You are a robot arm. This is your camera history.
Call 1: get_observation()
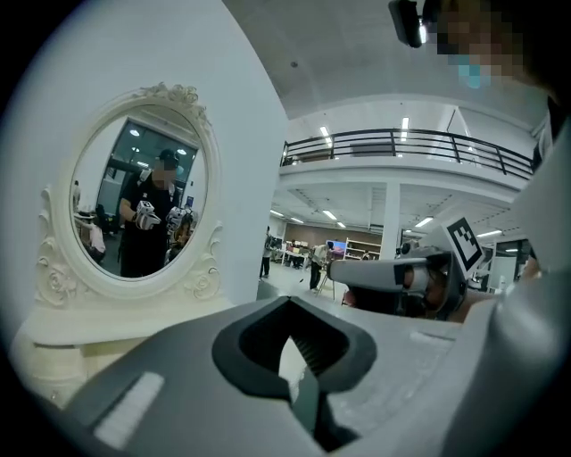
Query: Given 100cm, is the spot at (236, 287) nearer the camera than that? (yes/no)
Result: yes
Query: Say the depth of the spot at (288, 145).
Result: 313.6cm
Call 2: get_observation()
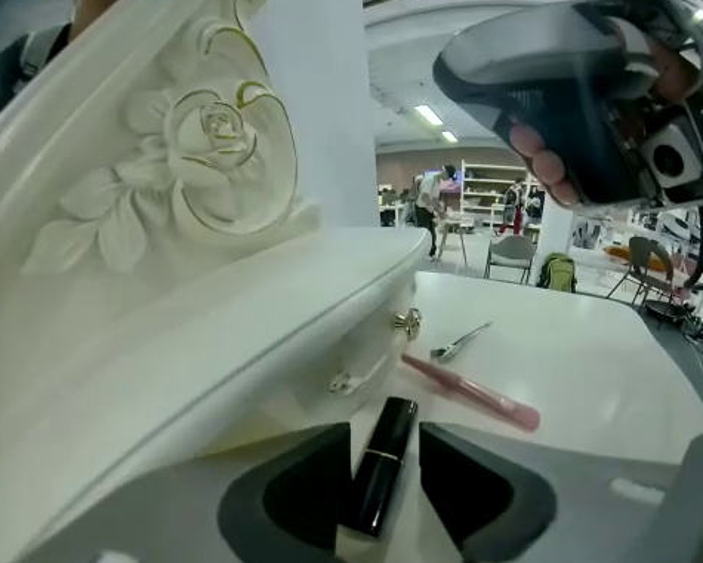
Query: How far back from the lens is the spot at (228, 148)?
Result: 13.8cm
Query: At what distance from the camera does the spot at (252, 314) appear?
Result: 8.8cm
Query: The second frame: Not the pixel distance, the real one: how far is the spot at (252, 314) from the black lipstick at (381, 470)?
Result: 10.3cm
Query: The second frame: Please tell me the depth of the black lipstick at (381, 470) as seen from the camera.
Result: 9.4cm
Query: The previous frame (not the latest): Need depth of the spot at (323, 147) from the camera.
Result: 273.2cm
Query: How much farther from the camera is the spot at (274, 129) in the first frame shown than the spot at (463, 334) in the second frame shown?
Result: 53.0cm
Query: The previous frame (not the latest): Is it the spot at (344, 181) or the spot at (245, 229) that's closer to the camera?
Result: the spot at (245, 229)
